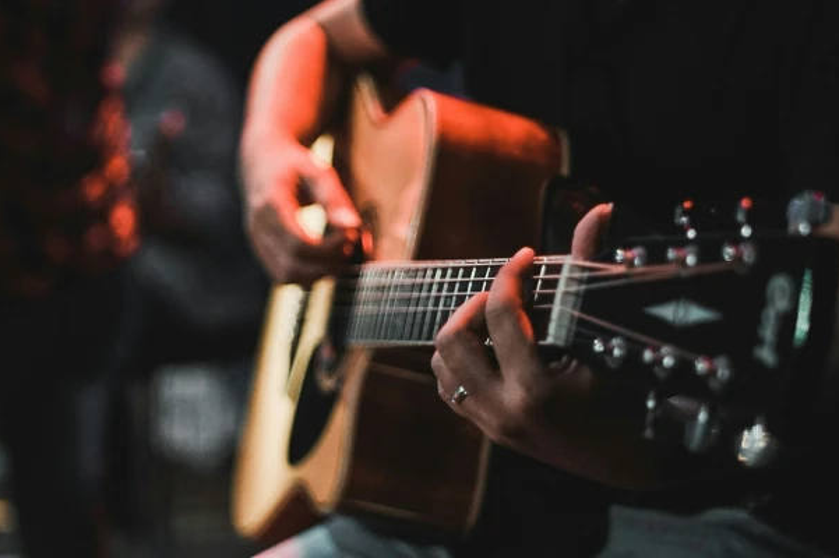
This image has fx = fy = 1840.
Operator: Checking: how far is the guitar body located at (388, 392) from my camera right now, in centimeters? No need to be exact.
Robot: 192
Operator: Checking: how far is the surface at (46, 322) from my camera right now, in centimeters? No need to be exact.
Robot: 252
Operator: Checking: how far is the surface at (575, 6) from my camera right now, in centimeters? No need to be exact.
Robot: 189
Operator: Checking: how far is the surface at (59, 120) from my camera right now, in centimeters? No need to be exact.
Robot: 252
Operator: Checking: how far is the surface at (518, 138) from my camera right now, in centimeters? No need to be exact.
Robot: 187
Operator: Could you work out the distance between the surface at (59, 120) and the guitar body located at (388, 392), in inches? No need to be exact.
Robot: 32
